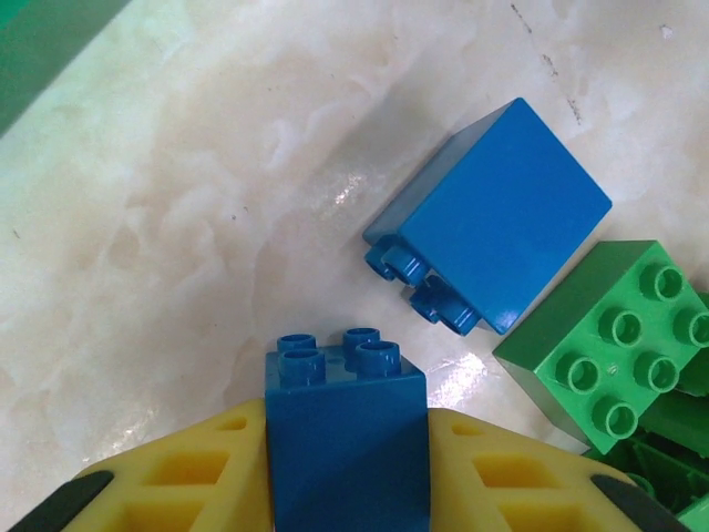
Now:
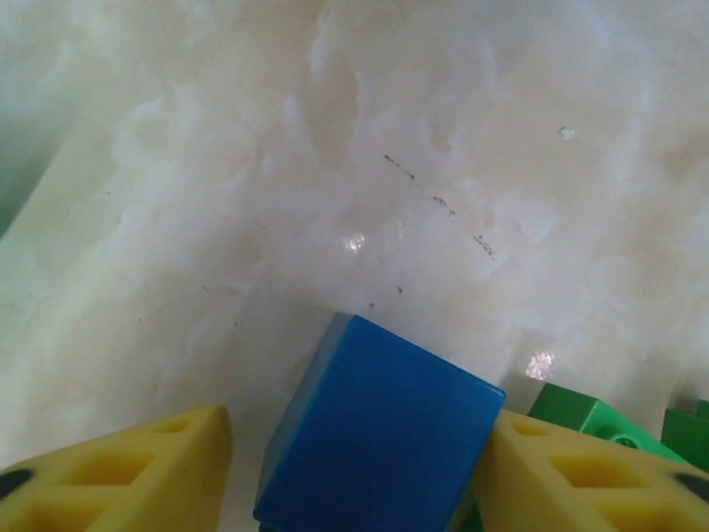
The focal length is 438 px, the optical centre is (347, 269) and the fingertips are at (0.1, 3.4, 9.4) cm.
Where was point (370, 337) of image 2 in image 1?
[525, 118]
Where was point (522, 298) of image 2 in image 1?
[594, 165]
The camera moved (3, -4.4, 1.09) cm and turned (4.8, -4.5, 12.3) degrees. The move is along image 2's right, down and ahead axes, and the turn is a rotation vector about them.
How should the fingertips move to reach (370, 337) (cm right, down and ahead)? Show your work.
In image 1: (525, 118)
Lens distortion: small
Corrected for the turn = (525, 118) rotated by (-4.8, 4.5, -12.3) degrees = (527, 116)
Parallax in y = 116 − 337 = -221 px
Pixels from centre = 116 − 269 = -153 px
Depth = (focal length × move down − pixels from centre × move ahead) ÷ parallax = (438 × (-4.4) − (-153) × 1.09) ÷ (-221) = (-1927.2 − (-166.77)) ÷ (-221) = -1760.43 ÷ (-221) = 8.0 cm
Right of the camera = (x − centre x) × depth ÷ focal length = (370 − 347) × 8.0 ÷ 438 = 0.4 cm
Down from the camera = (y − centre y) × depth ÷ focal length = (337 − 269) × 8.0 ÷ 438 = 1.2 cm
Offset = (right, down, depth) − fingertips = (0.4, 1.2, 8.0) − (0.1, 3.4, 9.4) = (0.3, -2.2, -1.4) cm
Between the fingers? no
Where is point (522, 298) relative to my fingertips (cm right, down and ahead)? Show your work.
In image 1: (594, 165)
Lens distortion: small
Corrected for the turn = (594, 165) rotated by (-4.8, 4.5, -12.3) degrees = (610, 144)
Parallax in y = 144 − 298 = -154 px
Pixels from centre = 144 − 269 = -125 px
Depth = (focal length × move down − pixels from centre × move ahead) ÷ parallax = (438 × (-4.4) − (-125) × 1.09) ÷ (-154) = (-1927.2 − (-136.25)) ÷ (-154) = -1790.95 ÷ (-154) = 11.6 cm
Right of the camera = (x − centre x) × depth ÷ focal length = (522 − 347) × 11.6 ÷ 438 = 4.6 cm
Down from the camera = (y − centre y) × depth ÷ focal length = (298 − 269) × 11.6 ÷ 438 = 0.8 cm
Offset = (right, down, depth) − fingertips = (4.6, 0.8, 11.6) − (0.1, 3.4, 9.4) = (4.5, -2.6, 2.2) cm
Between the fingers? no
